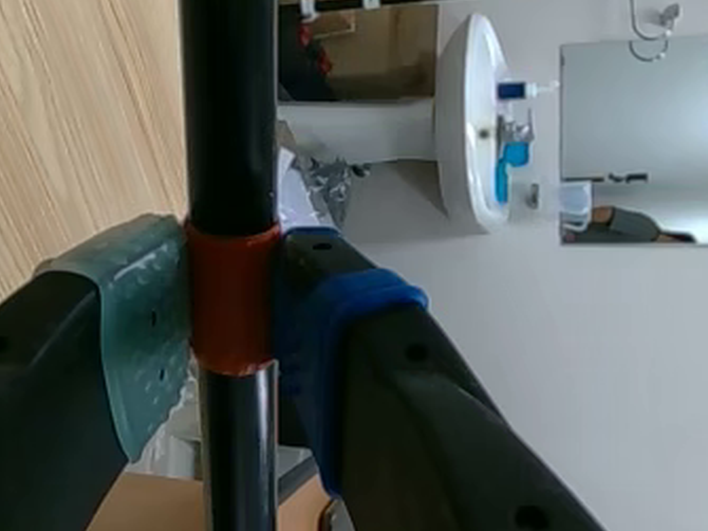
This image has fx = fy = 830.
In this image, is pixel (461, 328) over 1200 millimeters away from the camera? yes
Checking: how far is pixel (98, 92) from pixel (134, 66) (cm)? 4.1 centimeters
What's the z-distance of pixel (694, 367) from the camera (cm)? 227.5 centimeters
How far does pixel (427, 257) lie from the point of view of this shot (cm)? 249.8 centimeters
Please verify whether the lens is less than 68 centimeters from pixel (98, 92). yes
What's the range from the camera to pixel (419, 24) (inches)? 94.6 inches
